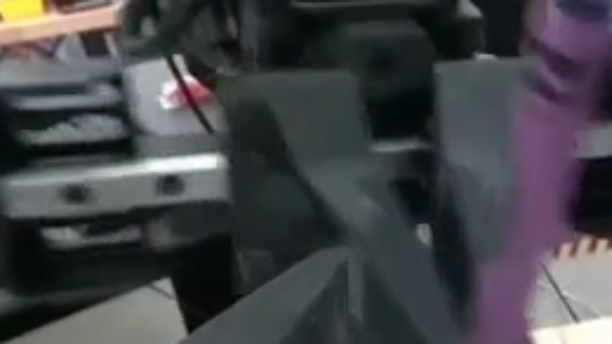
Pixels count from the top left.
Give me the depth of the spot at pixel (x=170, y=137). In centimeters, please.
20.8

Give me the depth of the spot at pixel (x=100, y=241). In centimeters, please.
21.1

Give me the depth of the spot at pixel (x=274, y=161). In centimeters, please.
18.4

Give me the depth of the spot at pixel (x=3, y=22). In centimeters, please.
230.9

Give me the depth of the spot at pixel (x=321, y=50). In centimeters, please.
21.2

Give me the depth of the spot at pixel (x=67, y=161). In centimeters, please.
20.2

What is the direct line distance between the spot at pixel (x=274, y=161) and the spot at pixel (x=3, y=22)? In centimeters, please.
231.0

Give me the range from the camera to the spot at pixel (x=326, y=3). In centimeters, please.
21.1

